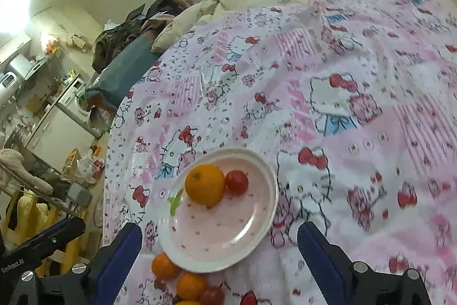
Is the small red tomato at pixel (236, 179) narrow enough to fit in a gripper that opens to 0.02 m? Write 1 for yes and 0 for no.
0
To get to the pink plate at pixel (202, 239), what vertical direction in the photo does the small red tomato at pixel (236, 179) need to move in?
Down.
